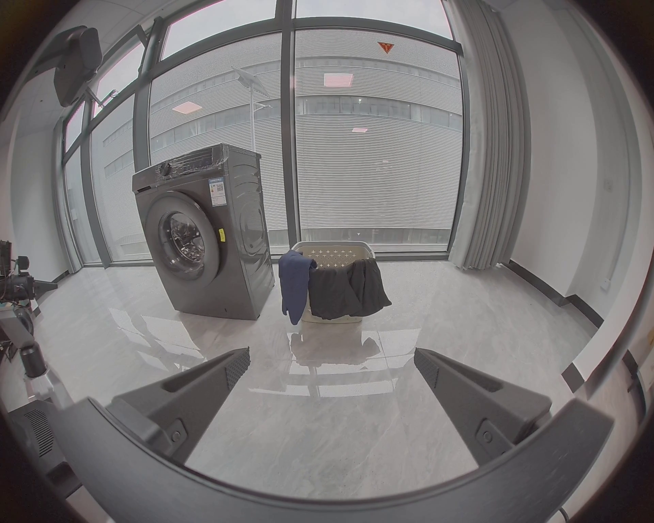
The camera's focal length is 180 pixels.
In the image, the grey washing machine at [201, 200] is, relative to the black garment at [353, 289], on the left.
Vertical direction of the black garment at [353, 289] from the grey washing machine at [201, 200] in the frame: down
With the grey washing machine at [201, 200] as reference, camera depth of the beige laundry basket at [328, 253]: farther.
from the camera's view, the grey washing machine at [201, 200] is, relative to the beige laundry basket at [328, 253], on the left.
Measured along the camera's axes, the move that sends the blue garment at [294, 266] to where the black garment at [353, 289] is comes to 23.5 centimeters right, 9.6 centimeters down and 2.5 centimeters forward.
